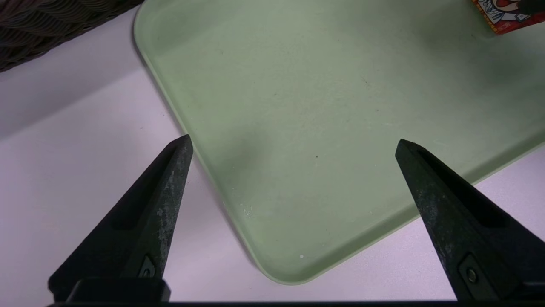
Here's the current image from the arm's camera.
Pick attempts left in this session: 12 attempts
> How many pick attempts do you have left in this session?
I have 12 attempts left in this session.
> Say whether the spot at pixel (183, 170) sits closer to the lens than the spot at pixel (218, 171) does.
Yes.
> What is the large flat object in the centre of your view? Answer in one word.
Tray
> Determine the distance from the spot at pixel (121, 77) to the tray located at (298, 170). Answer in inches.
7
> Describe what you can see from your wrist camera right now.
A pale green tray with rounded corners and a low rim lies on a white surface between my two black gripper fingers. A dark brown woven item is partly visible in the top left corner. A small part of a red item with printed artwork shows at the top right.
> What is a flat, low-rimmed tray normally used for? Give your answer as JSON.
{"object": "tray", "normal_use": "holding or carrying items"}
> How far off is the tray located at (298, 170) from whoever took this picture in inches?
9
